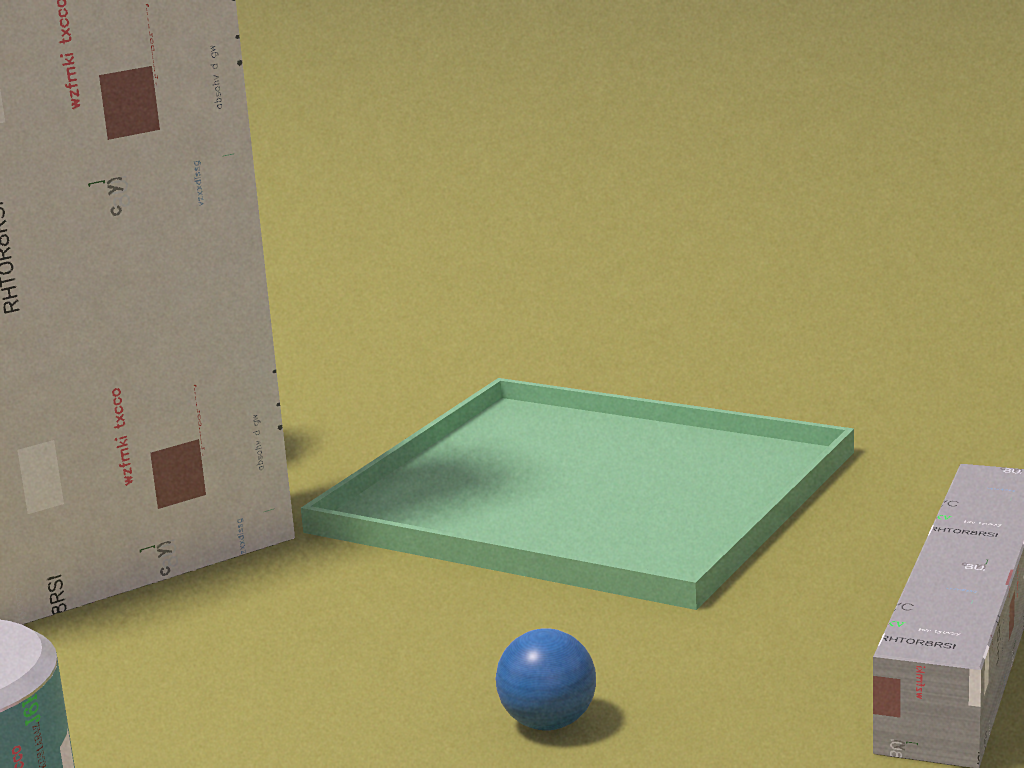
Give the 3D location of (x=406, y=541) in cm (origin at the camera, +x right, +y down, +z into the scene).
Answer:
(-5.0, 7.5, 95.8)

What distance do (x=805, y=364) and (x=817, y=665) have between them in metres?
0.360

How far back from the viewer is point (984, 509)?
86.4cm

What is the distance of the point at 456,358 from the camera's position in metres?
1.214

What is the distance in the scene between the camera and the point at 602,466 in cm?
103.7

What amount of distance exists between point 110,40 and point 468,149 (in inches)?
33.60

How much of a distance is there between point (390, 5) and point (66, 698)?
5.441 feet

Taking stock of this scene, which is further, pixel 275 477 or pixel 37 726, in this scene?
pixel 275 477

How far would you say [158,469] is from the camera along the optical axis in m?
0.931

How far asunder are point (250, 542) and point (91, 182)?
7.77 inches

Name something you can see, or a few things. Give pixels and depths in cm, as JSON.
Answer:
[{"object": "ball", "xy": [546, 679], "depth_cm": 77.6}]

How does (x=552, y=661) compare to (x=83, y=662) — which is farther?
(x=83, y=662)

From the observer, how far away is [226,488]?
0.954 m

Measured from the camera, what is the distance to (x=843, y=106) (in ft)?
5.795

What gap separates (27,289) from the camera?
0.872 meters

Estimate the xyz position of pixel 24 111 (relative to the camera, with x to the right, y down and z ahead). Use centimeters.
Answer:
(-20.6, -11.5, 85.1)

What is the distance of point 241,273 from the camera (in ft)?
3.046

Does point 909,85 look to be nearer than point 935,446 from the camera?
No
